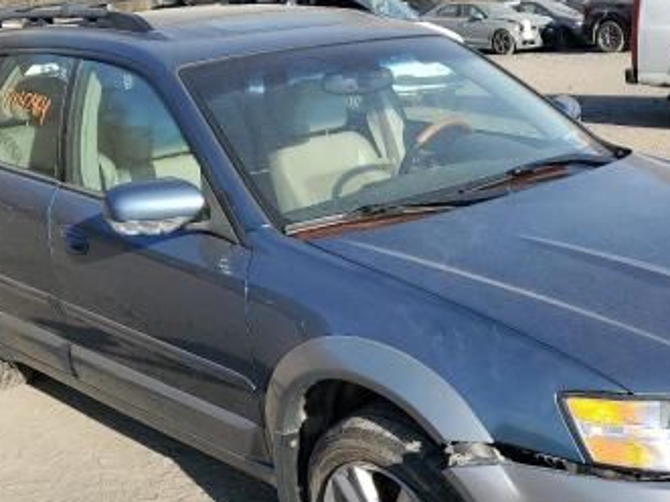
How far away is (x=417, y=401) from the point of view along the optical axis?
2.35 metres

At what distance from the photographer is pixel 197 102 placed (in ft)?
10.4

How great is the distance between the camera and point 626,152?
3.66 meters

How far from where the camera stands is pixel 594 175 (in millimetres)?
3300

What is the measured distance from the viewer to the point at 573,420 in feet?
6.96

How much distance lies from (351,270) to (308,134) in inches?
28.2

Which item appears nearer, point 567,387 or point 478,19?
point 567,387

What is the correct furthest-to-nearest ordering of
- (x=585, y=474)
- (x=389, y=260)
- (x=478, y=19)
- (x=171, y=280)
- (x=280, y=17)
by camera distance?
1. (x=478, y=19)
2. (x=280, y=17)
3. (x=171, y=280)
4. (x=389, y=260)
5. (x=585, y=474)

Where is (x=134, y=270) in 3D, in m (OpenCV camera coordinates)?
(-0.64, 0.07, 3.29)

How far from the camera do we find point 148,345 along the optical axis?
3329mm

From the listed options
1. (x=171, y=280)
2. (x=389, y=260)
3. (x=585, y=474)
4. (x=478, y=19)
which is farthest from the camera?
(x=478, y=19)

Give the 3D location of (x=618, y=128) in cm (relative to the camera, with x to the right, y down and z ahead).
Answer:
(324, -141, 1117)

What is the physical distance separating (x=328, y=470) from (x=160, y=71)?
4.69 feet

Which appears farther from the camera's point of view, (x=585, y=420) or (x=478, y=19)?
(x=478, y=19)

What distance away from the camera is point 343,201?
3036 mm

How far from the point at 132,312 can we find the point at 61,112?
90cm

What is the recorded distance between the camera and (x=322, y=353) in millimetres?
2599

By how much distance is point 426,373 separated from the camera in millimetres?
2354

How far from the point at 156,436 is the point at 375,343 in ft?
6.44

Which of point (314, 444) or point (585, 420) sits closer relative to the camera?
point (585, 420)

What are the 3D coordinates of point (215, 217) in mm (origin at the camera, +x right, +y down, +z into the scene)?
(-350, -96, 3001)

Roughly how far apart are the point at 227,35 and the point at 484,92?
975mm

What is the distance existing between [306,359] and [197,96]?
1.01 metres
